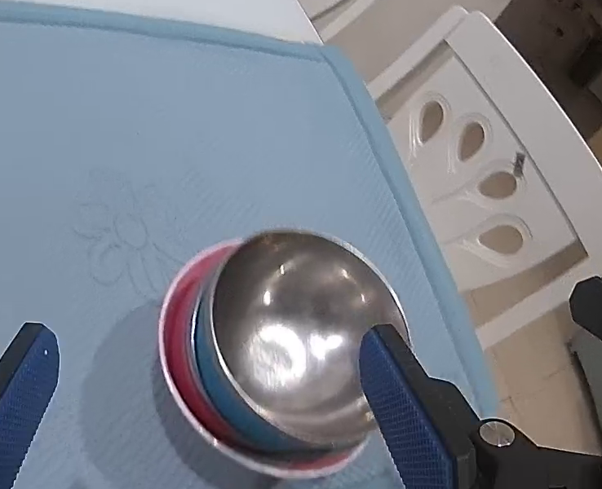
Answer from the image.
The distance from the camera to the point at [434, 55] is 575 mm.
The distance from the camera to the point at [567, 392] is 1687 mm.
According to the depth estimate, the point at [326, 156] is 472 mm from the camera.
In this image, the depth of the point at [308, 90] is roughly 514 mm.
